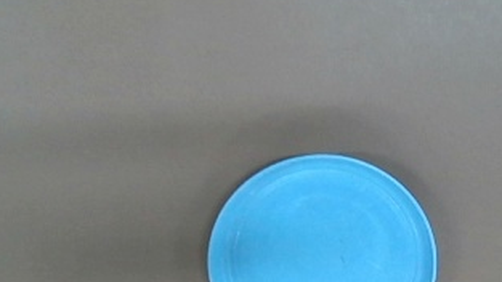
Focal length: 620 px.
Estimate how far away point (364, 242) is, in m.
0.553
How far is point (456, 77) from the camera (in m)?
0.519
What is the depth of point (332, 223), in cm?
55.0
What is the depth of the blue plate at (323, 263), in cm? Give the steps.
Actual size ≈ 19.9 cm
Opposite edges: (207, 262), (437, 262)
Size in the image = 437 - 207 = 230 px
Depth = focal length × actual size / size in the image = 620 × 19.9 / 230 = 53.6 cm
